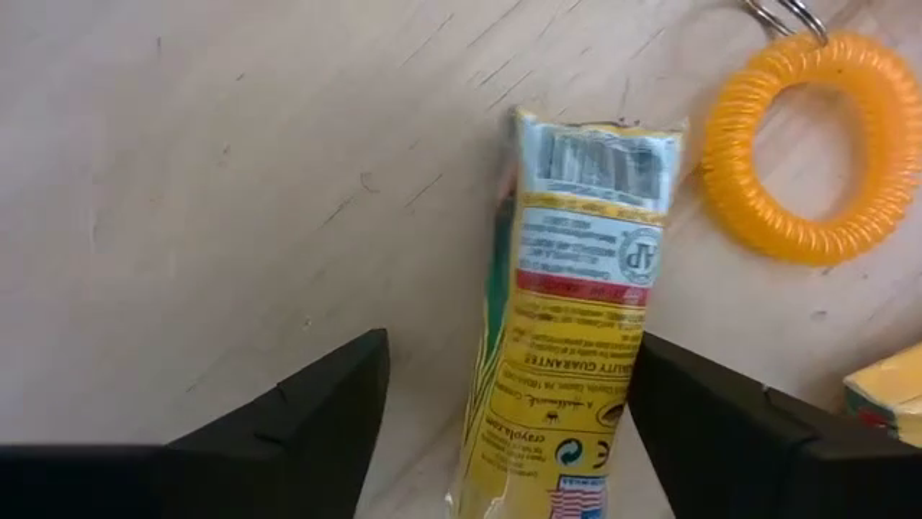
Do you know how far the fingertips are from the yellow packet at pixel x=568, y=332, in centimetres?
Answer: roughly 2.6 cm
